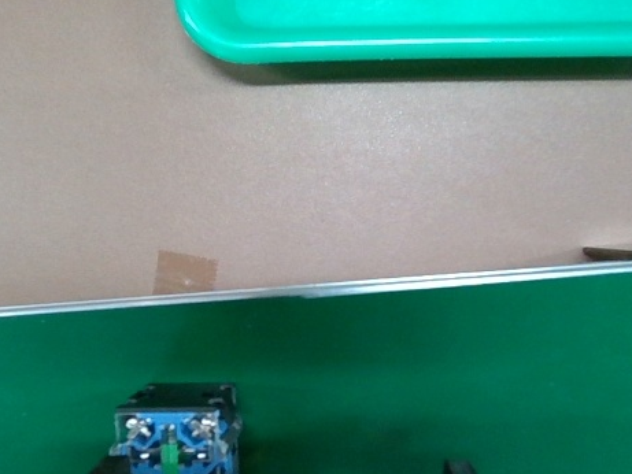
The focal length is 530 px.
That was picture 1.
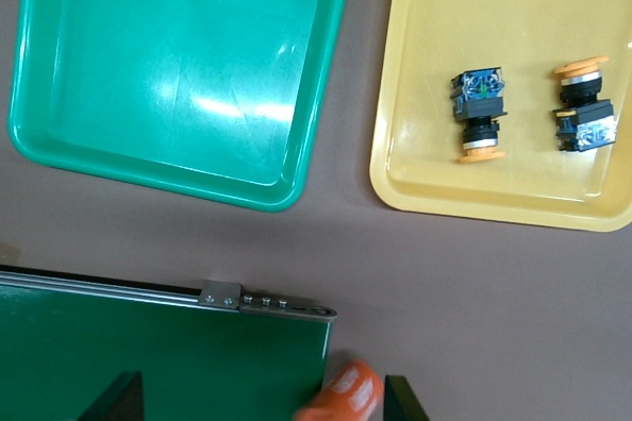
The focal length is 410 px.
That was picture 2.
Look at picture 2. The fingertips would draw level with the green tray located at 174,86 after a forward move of 22.2 centimetres.
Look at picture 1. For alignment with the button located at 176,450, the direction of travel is left.
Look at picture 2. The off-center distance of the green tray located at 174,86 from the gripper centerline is 9.3 centimetres left.
